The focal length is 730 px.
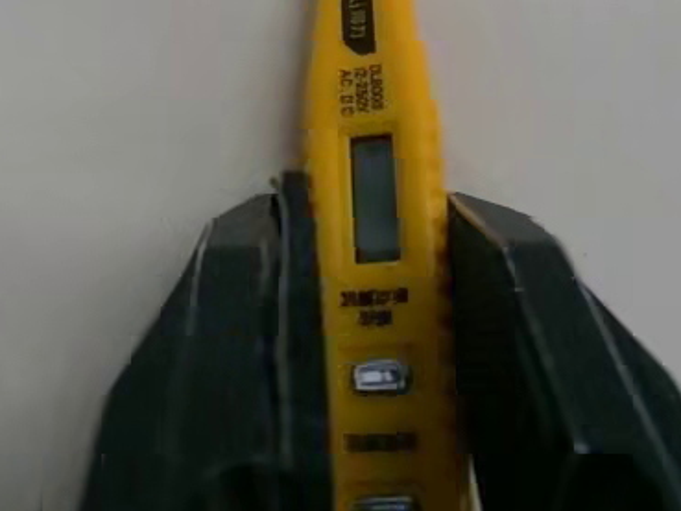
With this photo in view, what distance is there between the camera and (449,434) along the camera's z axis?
0.279 ft

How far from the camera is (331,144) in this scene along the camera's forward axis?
0.095 metres

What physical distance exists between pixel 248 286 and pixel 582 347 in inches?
1.20

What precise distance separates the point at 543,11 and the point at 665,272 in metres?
0.039

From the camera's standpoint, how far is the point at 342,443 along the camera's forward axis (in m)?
0.085

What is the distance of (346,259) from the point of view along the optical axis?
0.091 m

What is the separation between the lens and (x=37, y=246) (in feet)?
0.303

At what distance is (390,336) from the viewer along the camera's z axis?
8.8 centimetres

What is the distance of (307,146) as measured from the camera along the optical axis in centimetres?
9.5

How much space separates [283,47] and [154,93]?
0.72 inches

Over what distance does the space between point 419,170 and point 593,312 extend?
0.033 meters

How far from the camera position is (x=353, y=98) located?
0.314 ft

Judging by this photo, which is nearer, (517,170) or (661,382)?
(661,382)

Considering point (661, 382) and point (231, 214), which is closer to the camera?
point (661, 382)

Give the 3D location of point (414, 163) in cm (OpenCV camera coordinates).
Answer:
(0.9, -1.2, 9.2)

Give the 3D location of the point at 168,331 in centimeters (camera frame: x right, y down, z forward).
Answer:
(-1.6, 0.7, 6.6)

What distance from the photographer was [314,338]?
75 mm

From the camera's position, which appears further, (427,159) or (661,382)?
(427,159)

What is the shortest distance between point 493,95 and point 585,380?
46 mm

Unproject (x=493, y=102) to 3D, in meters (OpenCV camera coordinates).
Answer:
(0.020, -0.020, 0.094)

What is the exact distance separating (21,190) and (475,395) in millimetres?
63
